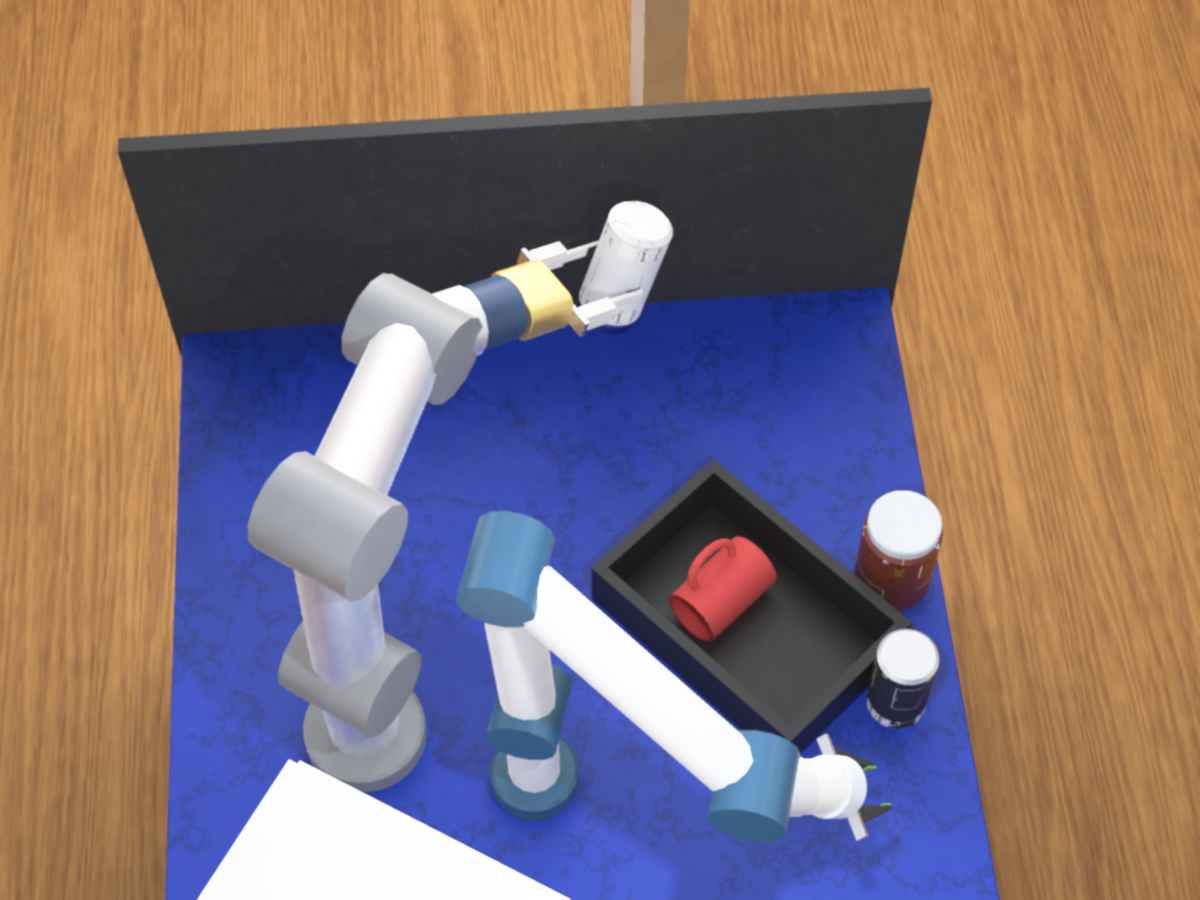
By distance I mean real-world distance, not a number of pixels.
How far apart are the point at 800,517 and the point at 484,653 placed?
407mm

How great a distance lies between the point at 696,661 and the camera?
231.6 centimetres

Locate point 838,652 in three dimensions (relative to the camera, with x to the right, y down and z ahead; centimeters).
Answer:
(27.0, 22.9, 239.5)

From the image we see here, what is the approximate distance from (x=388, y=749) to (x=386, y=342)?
462 mm

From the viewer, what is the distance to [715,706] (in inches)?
92.97

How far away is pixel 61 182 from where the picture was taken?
364.6 centimetres

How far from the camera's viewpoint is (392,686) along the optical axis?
2.167 meters

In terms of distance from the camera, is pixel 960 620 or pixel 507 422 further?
pixel 960 620

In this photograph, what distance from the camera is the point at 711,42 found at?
380.6 cm

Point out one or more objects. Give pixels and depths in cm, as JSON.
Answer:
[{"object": "can", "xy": [902, 678], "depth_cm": 224.7}]

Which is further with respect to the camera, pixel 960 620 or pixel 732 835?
pixel 960 620

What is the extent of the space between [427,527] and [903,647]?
0.584 metres

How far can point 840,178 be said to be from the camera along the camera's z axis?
2.468m

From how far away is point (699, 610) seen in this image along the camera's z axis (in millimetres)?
2348

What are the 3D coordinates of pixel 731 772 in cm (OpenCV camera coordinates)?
(12.0, 29.3, 192.6)

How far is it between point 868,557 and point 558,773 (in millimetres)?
419

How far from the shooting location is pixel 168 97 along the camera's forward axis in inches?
147.42

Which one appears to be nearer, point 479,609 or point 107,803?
point 479,609
